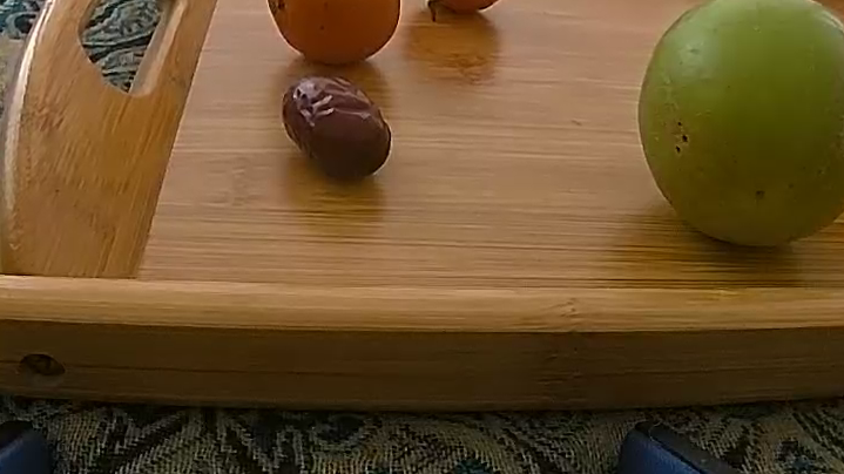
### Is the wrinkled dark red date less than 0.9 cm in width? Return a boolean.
False

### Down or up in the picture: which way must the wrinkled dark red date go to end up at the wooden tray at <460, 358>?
Down.

